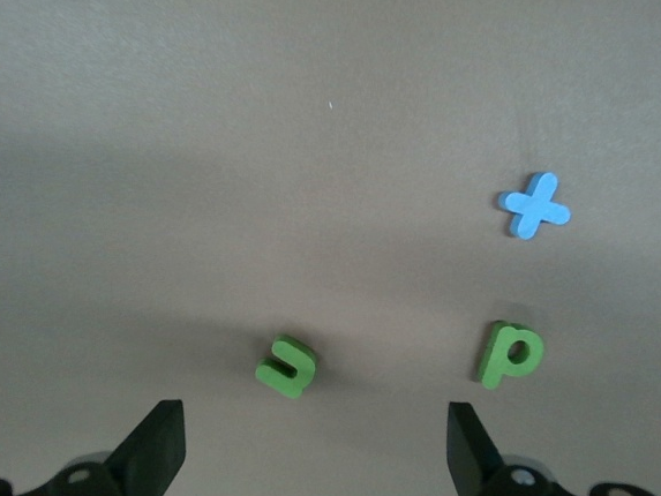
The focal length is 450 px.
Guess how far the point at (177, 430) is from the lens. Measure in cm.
14.5 centimetres.
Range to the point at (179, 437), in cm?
14.7 centimetres.
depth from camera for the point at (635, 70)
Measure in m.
0.186 metres.
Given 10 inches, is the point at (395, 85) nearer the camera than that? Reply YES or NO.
YES.
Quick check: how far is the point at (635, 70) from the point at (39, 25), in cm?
24.7 centimetres.
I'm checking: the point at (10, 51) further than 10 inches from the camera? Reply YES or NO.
NO.
